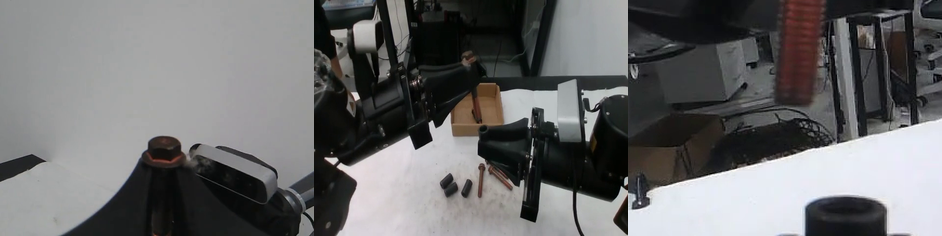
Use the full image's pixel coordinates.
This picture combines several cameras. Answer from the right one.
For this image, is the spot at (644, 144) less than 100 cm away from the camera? No.
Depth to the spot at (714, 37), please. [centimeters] About 16.9 cm.
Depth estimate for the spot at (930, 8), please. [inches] About 95.6 in.
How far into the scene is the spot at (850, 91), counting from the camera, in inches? About 76.5 in.
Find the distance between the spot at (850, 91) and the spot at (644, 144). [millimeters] About 836 mm.
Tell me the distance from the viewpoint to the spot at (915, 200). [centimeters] About 60.1 cm.
